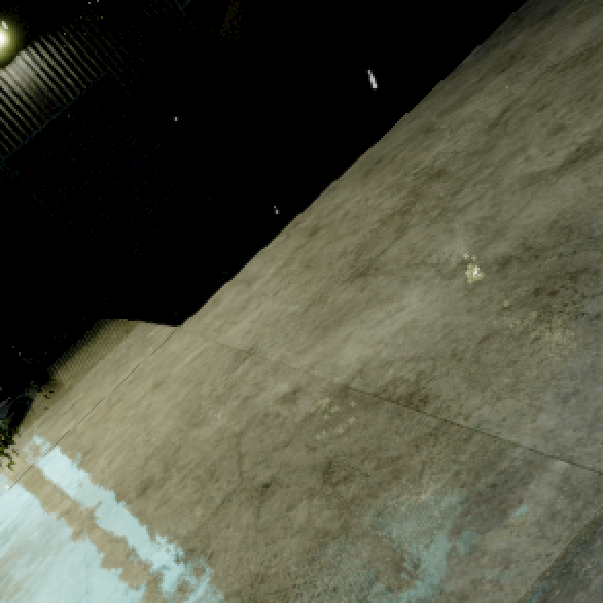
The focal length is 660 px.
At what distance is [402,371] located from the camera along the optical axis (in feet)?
7.27

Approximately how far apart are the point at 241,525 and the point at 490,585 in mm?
1015

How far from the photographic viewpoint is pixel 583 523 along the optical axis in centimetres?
123

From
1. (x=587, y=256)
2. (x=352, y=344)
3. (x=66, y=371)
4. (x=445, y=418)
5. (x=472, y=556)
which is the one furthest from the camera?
(x=66, y=371)

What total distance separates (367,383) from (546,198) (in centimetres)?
99

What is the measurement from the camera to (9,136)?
43.2 feet

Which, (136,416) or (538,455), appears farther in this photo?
(136,416)

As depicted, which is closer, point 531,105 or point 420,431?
point 420,431

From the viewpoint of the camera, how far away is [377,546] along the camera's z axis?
5.10 feet

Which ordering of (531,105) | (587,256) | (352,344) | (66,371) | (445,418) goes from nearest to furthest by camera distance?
1. (445,418)
2. (587,256)
3. (352,344)
4. (531,105)
5. (66,371)

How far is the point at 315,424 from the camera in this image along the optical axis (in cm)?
233

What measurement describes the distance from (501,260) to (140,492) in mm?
1885

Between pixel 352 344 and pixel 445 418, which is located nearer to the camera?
pixel 445 418

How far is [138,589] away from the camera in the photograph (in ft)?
7.20

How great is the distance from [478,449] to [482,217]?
1498 mm

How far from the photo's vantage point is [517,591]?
3.93 feet

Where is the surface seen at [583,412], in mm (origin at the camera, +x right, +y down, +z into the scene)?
(599, 246, 1481)

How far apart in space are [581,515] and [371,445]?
0.77 m

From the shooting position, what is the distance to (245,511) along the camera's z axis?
214cm

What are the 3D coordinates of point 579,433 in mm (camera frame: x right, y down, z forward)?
(574, 282, 1435)

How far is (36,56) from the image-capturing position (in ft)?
43.8

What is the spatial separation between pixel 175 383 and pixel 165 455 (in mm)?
1120

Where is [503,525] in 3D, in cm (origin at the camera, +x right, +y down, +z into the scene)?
(40, 46, 135)
